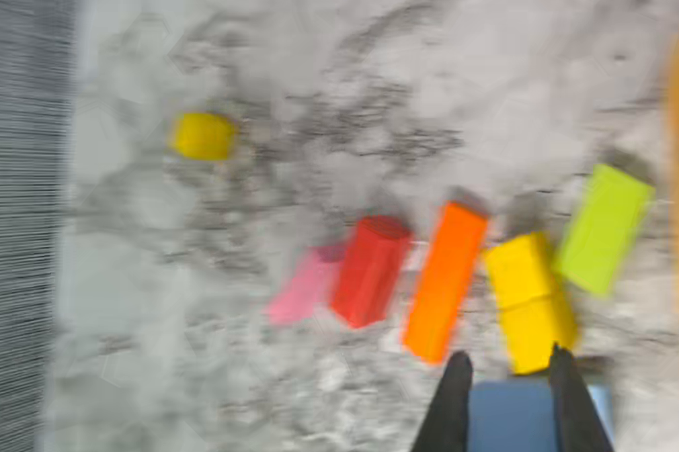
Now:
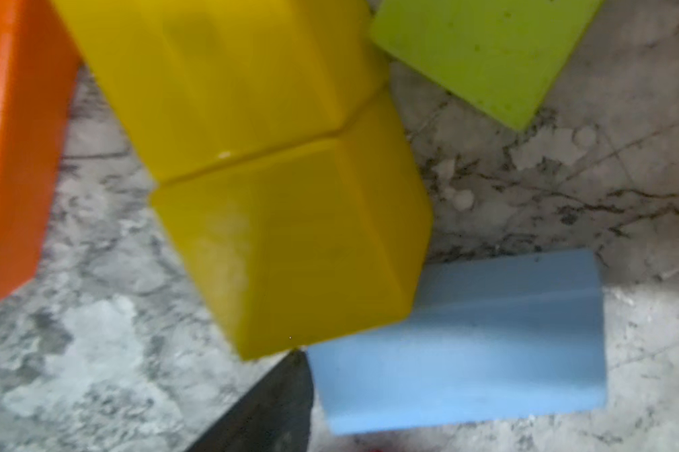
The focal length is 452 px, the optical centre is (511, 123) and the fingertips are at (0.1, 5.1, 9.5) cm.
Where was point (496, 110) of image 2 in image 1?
[591, 291]
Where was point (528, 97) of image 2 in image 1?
[601, 286]
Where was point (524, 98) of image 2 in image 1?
[600, 287]
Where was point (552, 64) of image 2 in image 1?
[612, 275]
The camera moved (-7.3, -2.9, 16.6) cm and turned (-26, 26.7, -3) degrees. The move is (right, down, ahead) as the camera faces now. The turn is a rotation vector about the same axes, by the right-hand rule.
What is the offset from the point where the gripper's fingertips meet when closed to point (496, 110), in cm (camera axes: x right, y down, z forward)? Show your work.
Same point in image 1: (591, 291)
Lens distortion: small
Without the rotation = (591, 291) rotated by (26, -26.7, 3) degrees = (370, 75)
Shift in x = 370 - 496 = -126 px
Pixels from centre = 370 - 511 = -141 px
Depth = (focal length · move right - pixels from centre · move ahead) / shift = (452 · (-7.3) - (-141) · 16.6) / (-126) = (-3299.6 - (-2340.6)) / (-126) = -959 / (-126) = 7.6 cm
Right of the camera = (x - centre x) · depth / focal length = (496 - 511) · 7.6 / 452 = -0.3 cm
Down from the camera = (y - centre y) · depth / focal length = (110 - 123) · 7.6 / 452 = -0.2 cm
From the fingertips = (right, down, depth) - fingertips = (-0.3, -0.2, 7.6) - (0.1, 5.1, 9.5) = (-0.4, -5.3, -1.9) cm
If I closed now, would that point be between the fingertips? no
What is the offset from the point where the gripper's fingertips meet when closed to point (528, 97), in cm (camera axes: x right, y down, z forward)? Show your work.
Same point in image 1: (601, 286)
Lens distortion: small
Without the rotation = (601, 286) rotated by (26, -26.7, 3) degrees = (380, 70)
Shift in x = 380 - 528 = -148 px
Pixels from centre = 380 - 511 = -131 px
Depth = (focal length · move right - pixels from centre · move ahead) / shift = (452 · (-7.3) - (-131) · 16.6) / (-148) = (-3299.6 - (-2174.6)) / (-148) = -1125 / (-148) = 7.6 cm
Right of the camera = (x - centre x) · depth / focal length = (528 - 511) · 7.6 / 452 = 0.3 cm
Down from the camera = (y - centre y) · depth / focal length = (97 - 123) · 7.6 / 452 = -0.4 cm
From the fingertips = (right, down, depth) - fingertips = (0.3, -0.4, 7.6) - (0.1, 5.1, 9.5) = (0.2, -5.5, -1.9) cm
If I closed now, would that point be between the fingertips? no
